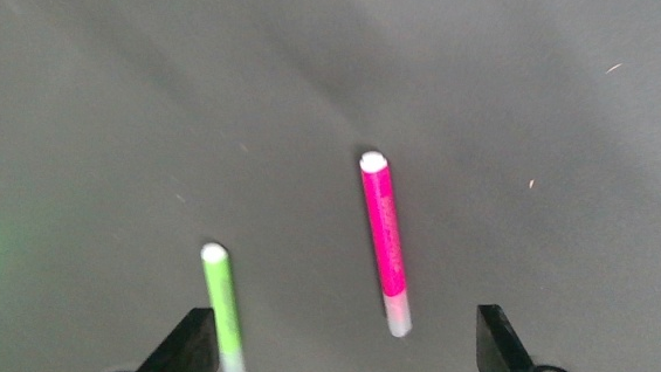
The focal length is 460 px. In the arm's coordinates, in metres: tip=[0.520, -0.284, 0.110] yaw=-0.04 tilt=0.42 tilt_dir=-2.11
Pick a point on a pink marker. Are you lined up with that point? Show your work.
Pink marker: pixel (374, 166)
Spot straight below the gripper: (399, 184)
Offset right in the image ≈ -0.013 m
Offset up in the image ≈ 0.016 m
Image right, in the arm's axes = (cos(yaw), sin(yaw)) = (cos(-0.04), sin(-0.04)) = (0.999, -0.040)
Image up, in the arm's axes = (-sin(yaw), cos(yaw)) = (0.040, 0.999)
Move = offset right × image right + offset up × image up = -0.013 × (0.999, -0.040) + 0.016 × (0.040, 0.999) = (-0.012, 0.017) m
Target = tip + move = (0.520, -0.284) + (-0.012, 0.017) = (0.508, -0.267) m
Distance to move = √((-0.012)² + 0.017²) = 0.021 m
Lined up (within 0.02 m)? 0.021 ≥ 0.02, so no
